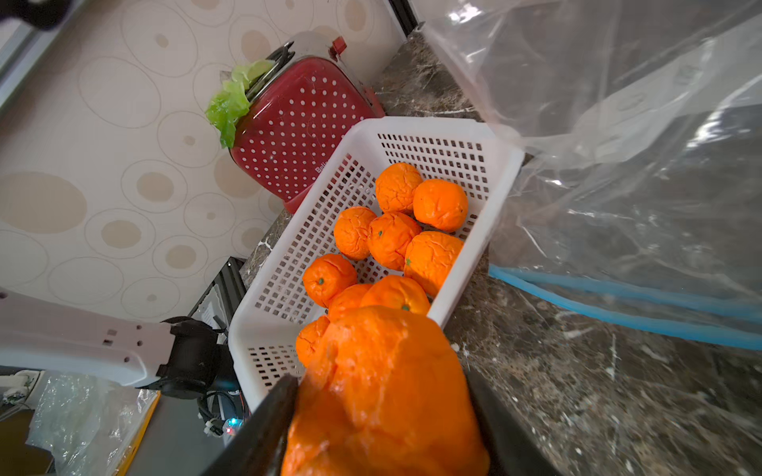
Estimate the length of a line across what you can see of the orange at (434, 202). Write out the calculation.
Actual size ≈ 6.5 cm
Edges: (413, 196), (467, 212)
Size in the image = sqrt((467 - 413)^2 + (212 - 196)^2) = 56 px
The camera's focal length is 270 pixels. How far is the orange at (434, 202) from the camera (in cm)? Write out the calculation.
Distance from the camera = focal length * actual size / size in the image = 270 * 6.5 / 56 = 31.3 cm
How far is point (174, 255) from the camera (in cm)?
60.6
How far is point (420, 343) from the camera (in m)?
0.079
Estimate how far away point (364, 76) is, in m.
0.695
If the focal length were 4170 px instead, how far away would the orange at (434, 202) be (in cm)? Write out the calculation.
Distance from the camera = focal length * actual size / size in the image = 4170 * 6.5 / 56 = 484.0 cm
